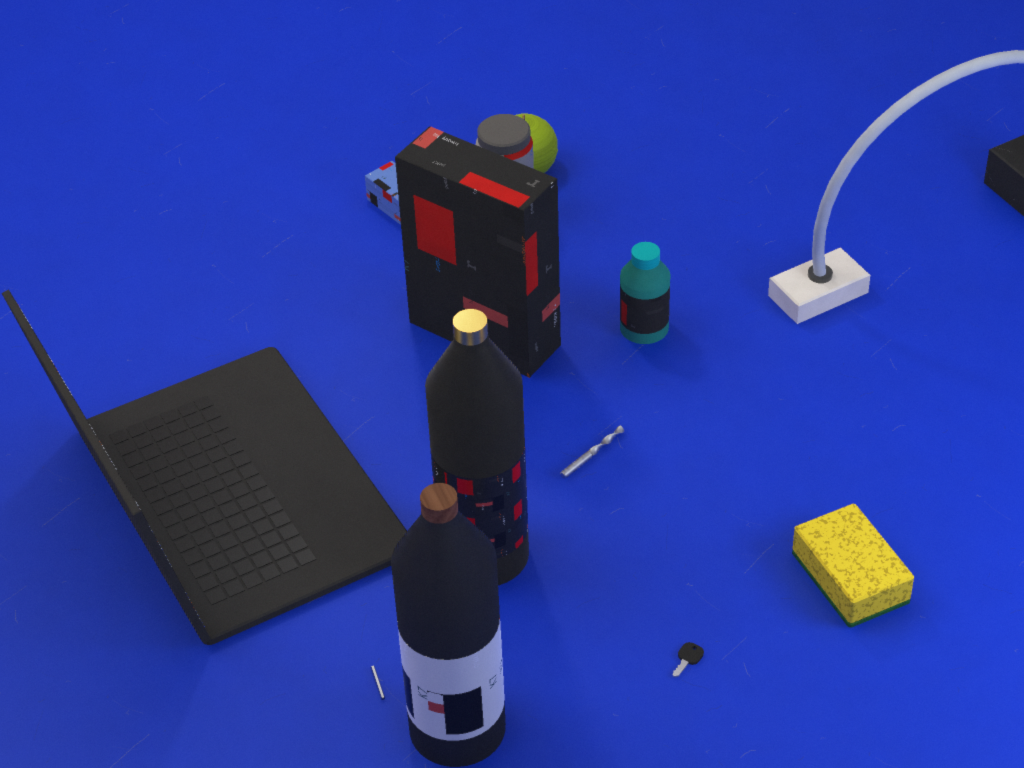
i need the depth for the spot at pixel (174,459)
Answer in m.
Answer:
about 2.1 meters
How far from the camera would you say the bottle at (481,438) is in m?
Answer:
about 1.9 meters
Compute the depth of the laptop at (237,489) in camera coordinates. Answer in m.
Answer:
about 2.1 meters
